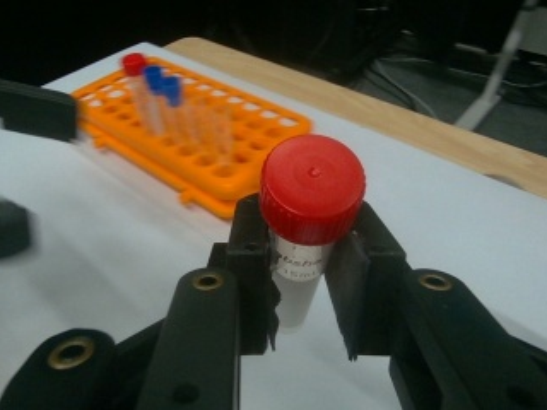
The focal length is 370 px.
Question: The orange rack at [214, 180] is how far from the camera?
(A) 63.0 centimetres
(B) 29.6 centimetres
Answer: B

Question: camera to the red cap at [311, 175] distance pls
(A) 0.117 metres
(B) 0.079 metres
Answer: B

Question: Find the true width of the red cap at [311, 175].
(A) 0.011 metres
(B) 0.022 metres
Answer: B

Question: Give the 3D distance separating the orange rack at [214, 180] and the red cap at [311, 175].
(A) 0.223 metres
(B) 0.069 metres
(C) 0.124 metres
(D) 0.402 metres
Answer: A

